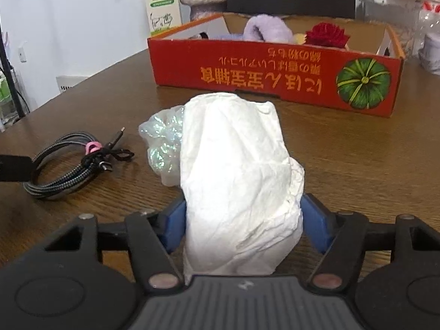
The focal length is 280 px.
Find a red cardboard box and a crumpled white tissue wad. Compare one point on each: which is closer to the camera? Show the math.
Red cardboard box: at (276, 77), depth ≈ 31.0 cm
Crumpled white tissue wad: at (242, 182), depth ≈ 12.2 cm
Compare the depths: 12.2 < 31.0
Closer: crumpled white tissue wad
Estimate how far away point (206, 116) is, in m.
0.141
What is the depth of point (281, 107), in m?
0.310
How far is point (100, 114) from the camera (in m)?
0.329
